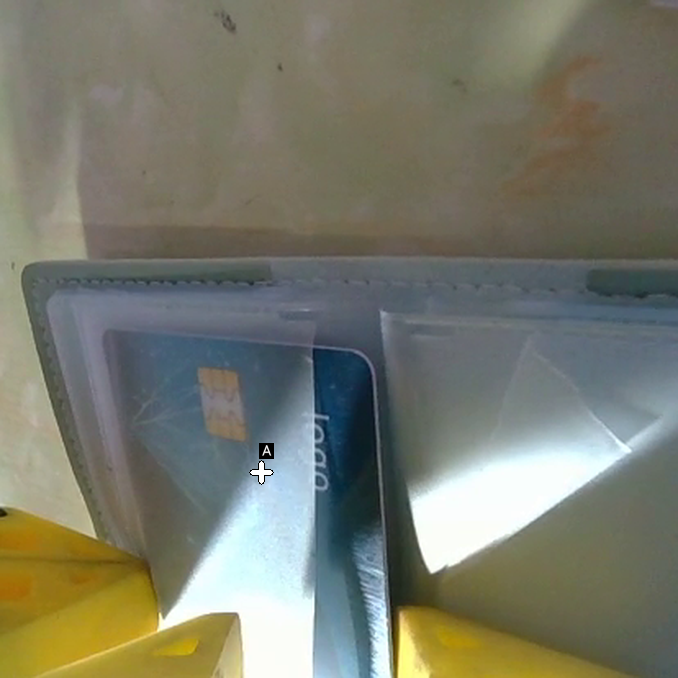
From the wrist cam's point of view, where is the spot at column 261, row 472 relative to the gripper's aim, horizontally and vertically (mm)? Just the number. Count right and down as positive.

[-9, -20]

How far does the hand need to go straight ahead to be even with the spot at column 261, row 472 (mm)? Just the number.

14

